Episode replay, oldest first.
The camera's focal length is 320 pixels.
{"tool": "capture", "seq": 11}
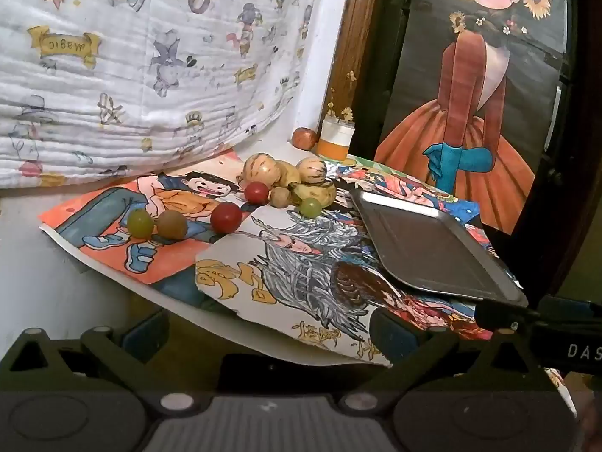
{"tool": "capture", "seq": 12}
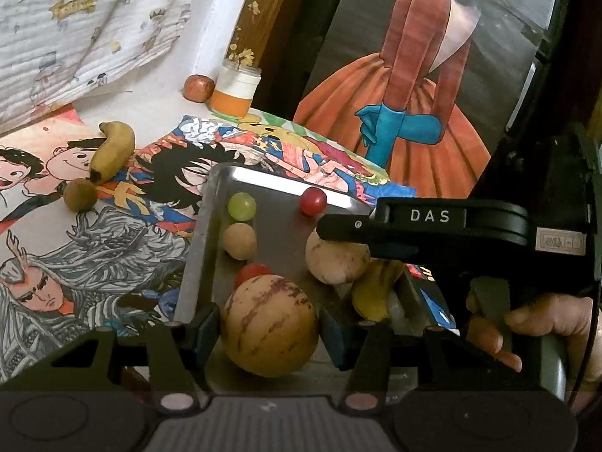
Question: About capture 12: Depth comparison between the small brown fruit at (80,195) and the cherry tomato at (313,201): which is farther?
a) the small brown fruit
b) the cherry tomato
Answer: b) the cherry tomato

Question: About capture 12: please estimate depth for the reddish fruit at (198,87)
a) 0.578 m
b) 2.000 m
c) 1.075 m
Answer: a) 0.578 m

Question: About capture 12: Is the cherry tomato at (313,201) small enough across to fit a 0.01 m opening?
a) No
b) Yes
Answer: a) No

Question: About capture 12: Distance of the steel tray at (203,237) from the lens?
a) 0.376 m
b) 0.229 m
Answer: b) 0.229 m

